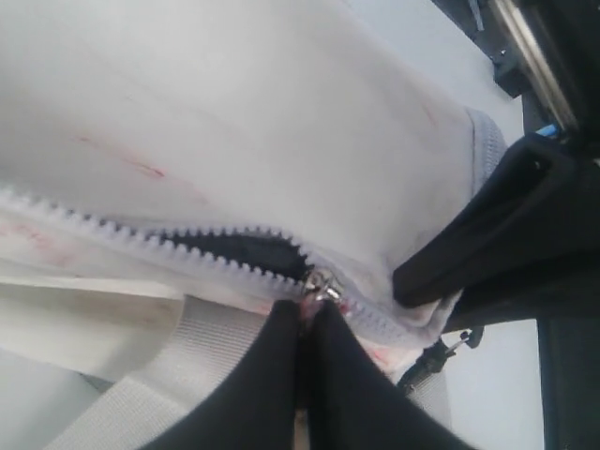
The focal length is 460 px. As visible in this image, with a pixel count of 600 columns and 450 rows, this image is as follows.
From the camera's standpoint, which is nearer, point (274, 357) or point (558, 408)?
point (274, 357)

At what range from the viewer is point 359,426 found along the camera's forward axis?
0.066 meters

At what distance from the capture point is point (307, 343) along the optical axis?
10.1cm

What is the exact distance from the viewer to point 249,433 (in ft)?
0.205

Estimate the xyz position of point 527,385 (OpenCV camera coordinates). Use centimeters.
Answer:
(20.1, 15.9, 41.0)

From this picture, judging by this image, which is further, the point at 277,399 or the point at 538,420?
the point at 538,420

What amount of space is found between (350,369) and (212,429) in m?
0.028

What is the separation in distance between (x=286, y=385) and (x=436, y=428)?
25mm

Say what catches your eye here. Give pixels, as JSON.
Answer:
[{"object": "slider", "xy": [321, 284]}, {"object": "cream duffel bag", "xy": [282, 112]}]

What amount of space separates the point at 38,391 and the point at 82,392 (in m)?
0.017

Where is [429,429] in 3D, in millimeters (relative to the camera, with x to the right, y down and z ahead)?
(19, 32, 66)

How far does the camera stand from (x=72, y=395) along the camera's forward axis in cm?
19.4

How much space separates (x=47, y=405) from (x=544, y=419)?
39.4cm

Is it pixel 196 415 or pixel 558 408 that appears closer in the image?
pixel 196 415

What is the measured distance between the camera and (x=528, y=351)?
17.01 inches

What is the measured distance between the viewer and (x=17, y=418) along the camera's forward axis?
18.1 cm

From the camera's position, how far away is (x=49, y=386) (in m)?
0.192

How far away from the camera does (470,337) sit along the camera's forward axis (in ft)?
1.268
